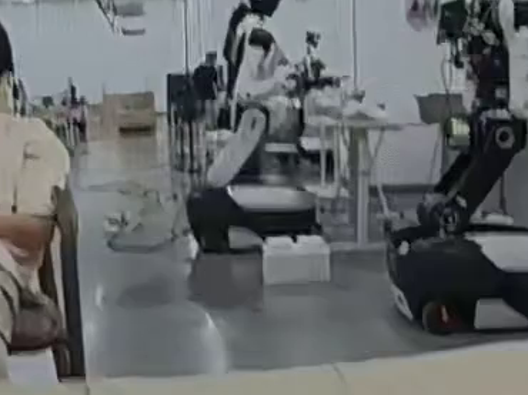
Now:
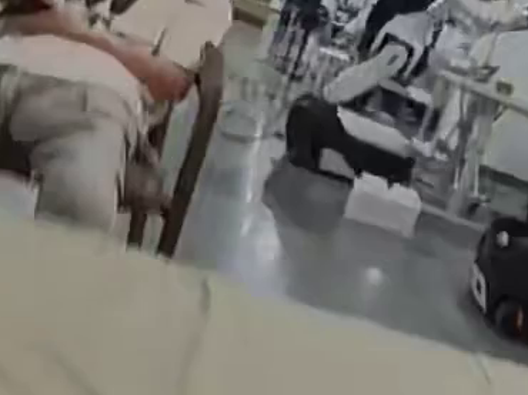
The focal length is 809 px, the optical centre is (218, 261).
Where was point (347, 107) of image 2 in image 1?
[235, 183]
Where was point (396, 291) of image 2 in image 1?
[330, 331]
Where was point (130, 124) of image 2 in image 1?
[7, 281]
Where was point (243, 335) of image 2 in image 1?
out of view
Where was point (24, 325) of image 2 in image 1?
out of view
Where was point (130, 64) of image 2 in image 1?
out of view
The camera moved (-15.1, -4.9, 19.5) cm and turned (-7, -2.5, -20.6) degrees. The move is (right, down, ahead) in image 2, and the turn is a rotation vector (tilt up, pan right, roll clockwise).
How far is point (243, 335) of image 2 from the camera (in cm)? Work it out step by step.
In image 1: out of view, so can't triangulate
Estimated depth ≈ 88.3 cm
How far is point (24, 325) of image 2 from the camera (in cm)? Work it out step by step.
In image 1: out of view, so can't triangulate
Estimated depth ≈ 74.4 cm
